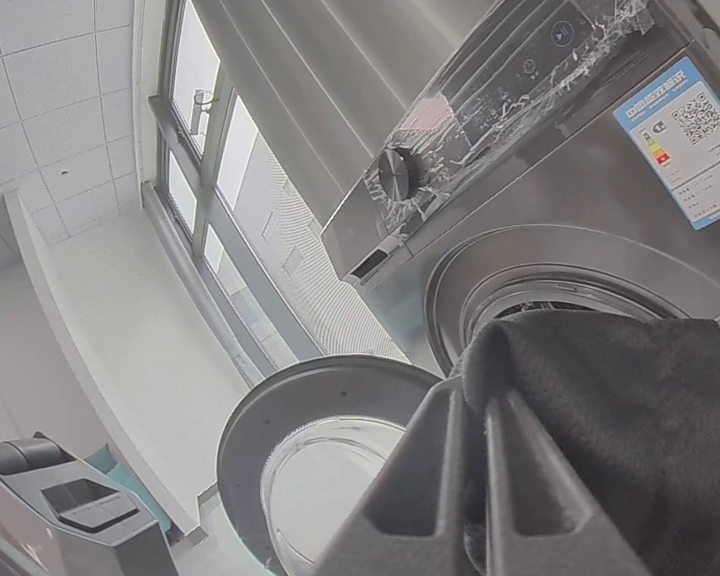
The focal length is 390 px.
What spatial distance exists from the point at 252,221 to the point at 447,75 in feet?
8.289

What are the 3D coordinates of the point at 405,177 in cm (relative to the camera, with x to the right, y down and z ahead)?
(4.5, -11.2, 39.7)

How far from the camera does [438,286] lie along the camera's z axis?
1.645 feet

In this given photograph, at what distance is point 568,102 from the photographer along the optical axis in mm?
234

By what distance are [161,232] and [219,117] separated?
6.918 ft

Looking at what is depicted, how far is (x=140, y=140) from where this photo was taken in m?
3.238

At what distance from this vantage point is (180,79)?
2498 mm

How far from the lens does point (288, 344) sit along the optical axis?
2876 millimetres

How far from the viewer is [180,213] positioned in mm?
3900

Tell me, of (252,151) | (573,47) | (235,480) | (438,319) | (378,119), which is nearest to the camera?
(573,47)

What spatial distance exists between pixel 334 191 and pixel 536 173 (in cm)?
101.9

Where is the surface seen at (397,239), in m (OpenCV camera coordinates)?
(0.046, -0.059, 0.488)

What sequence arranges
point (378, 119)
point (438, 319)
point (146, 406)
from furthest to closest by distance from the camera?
point (146, 406)
point (378, 119)
point (438, 319)

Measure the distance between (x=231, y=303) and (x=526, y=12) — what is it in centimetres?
396.5

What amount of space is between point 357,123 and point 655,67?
0.913 metres

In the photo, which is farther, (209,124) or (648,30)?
(209,124)

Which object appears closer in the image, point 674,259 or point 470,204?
point 674,259

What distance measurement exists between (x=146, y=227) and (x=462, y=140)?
4.381m

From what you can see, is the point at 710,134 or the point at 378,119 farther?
the point at 378,119

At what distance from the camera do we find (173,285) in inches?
156.03

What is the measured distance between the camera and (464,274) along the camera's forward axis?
1.478ft

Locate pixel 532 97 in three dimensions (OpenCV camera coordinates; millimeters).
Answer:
(123, -137, 245)

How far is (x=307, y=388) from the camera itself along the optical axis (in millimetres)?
599
